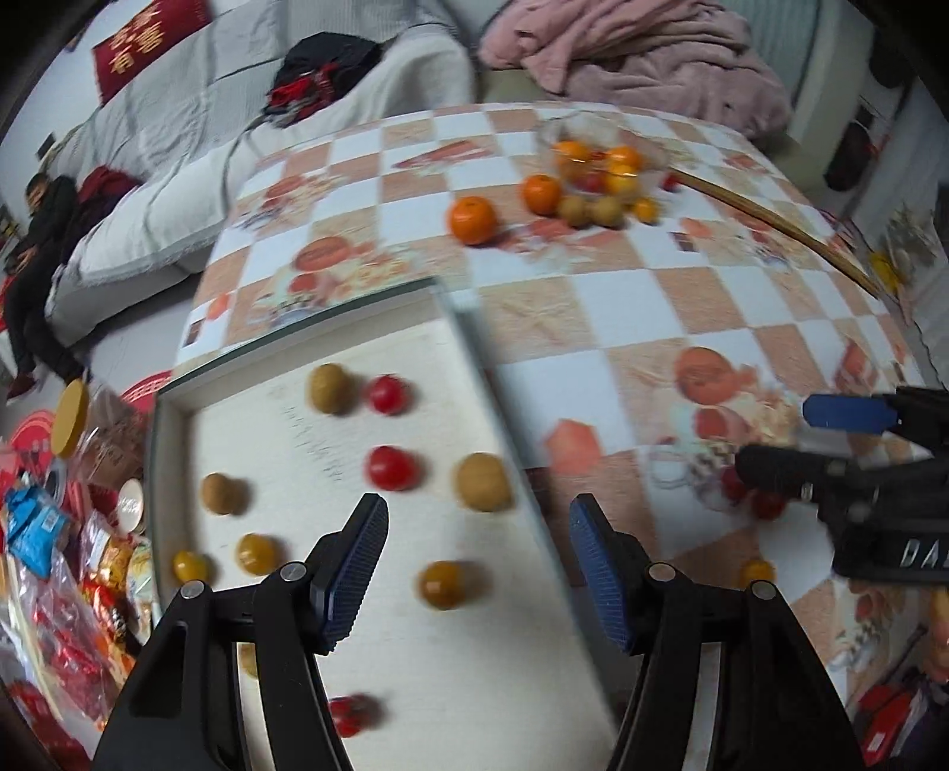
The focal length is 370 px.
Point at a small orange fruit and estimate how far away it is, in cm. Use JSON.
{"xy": [473, 220], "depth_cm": 23.3}
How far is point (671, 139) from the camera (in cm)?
34.5
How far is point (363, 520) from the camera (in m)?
0.098
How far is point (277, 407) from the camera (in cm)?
20.2
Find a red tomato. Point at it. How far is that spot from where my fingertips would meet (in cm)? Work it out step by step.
Where the fingertips would meet: pixel (477, 500), depth ≈ 13.1 cm
Red tomato: pixel (390, 467), depth ≈ 16.5 cm
Forward = object depth - fingertip depth = 16.5 - 13.1 = 3.4 cm
Right of the fingertips ≈ -4.1 cm
Down from the fingertips ≈ -0.6 cm
Total distance = √(forward² + right² + down²) = √(3.4² + (-4.1)² + (-0.6)²) = 5.4 cm
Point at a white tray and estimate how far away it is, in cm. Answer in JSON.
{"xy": [492, 684], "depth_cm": 13.5}
